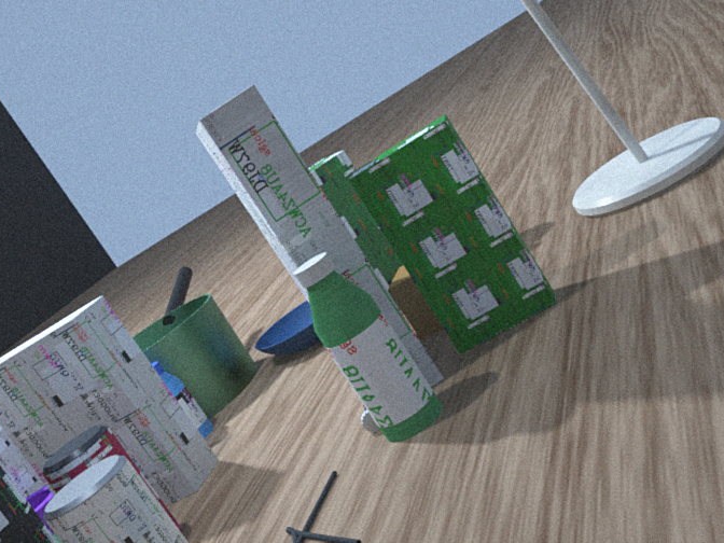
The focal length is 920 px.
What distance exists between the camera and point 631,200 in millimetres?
897

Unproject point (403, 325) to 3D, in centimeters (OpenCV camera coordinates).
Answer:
(3.4, 4.5, 76.9)

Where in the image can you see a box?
(293, 205)

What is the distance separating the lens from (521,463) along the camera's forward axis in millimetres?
574

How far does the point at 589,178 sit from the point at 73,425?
604 millimetres

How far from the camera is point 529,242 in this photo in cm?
99.9

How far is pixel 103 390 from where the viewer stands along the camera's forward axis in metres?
0.87

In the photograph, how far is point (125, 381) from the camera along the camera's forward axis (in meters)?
0.87

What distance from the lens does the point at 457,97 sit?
2.93 meters

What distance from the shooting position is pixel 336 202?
103.4cm

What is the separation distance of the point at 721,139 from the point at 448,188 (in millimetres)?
304

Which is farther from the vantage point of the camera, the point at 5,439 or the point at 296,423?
the point at 5,439

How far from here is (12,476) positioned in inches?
42.31

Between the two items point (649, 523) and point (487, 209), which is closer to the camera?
point (649, 523)

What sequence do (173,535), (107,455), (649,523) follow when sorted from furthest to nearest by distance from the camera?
(107,455) → (173,535) → (649,523)

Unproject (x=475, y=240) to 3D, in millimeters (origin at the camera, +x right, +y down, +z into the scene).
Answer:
(95, -26, 779)

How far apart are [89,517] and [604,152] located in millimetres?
784

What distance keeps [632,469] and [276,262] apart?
5.026ft

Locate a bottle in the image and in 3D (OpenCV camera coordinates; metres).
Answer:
(367, 351), at (0.004, 0.060, 0.694)
